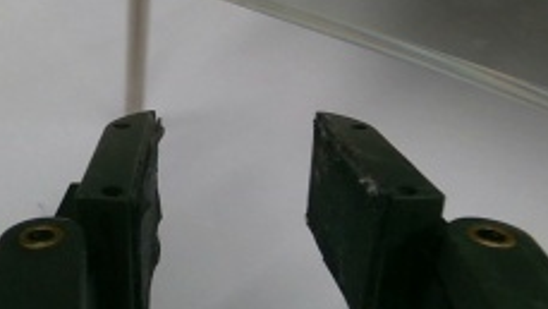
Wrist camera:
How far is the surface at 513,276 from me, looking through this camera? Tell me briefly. Somewhere near 6.7 cm.
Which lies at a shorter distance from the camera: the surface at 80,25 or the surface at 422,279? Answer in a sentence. The surface at 422,279 is closest.
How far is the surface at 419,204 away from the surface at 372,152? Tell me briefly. 1.5 cm
